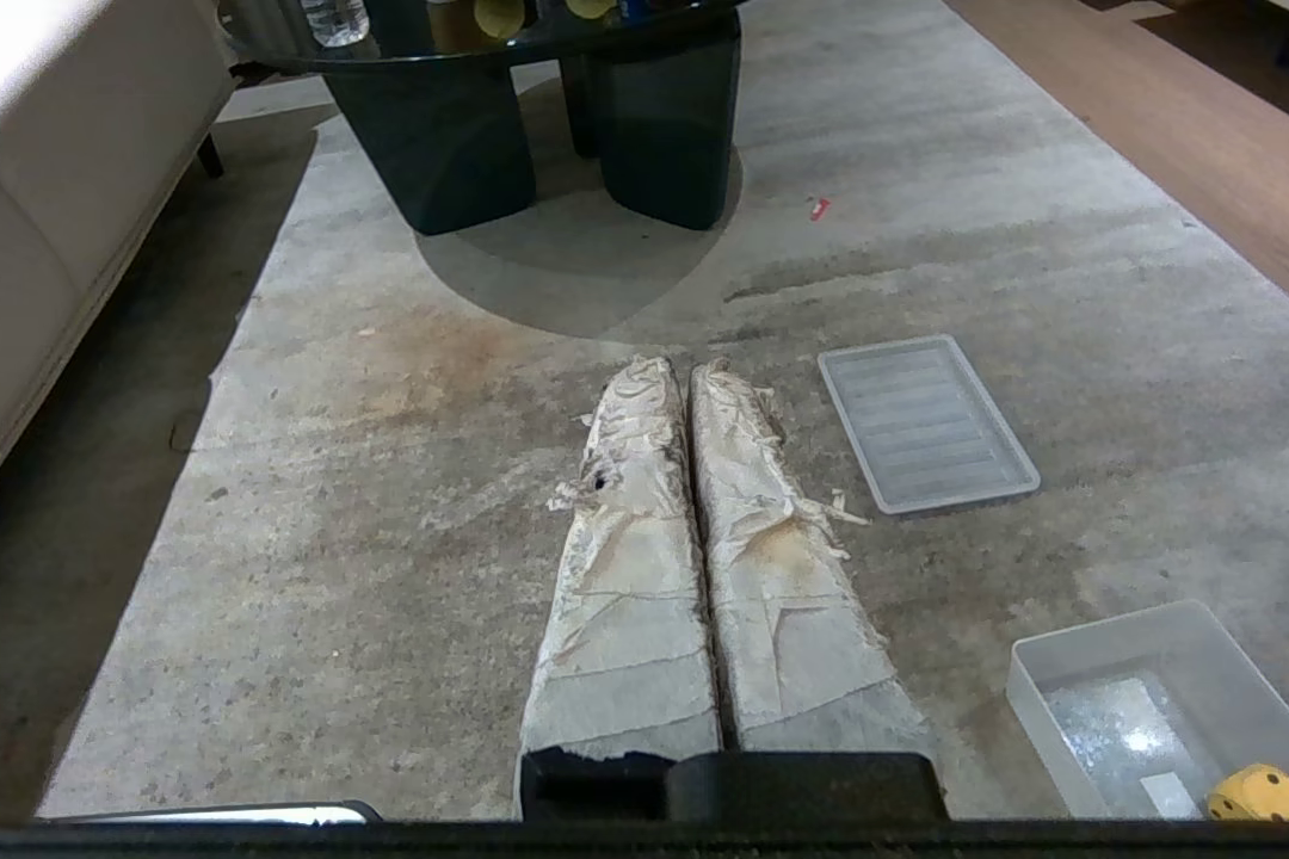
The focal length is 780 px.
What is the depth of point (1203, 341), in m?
0.997
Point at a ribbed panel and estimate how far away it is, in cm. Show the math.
Position in the image: (927, 424)
Edge pixels: (855, 452), (990, 396)
Size in the image = √((990 - 855)² + (452 - 396)²) = 146 px
Actual size ≈ 18.9 cm
Depth = focal length · actual size / size in the image = 780 · 18.9 / 146 = 101.0 cm
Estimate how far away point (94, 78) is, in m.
1.191
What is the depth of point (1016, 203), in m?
1.253
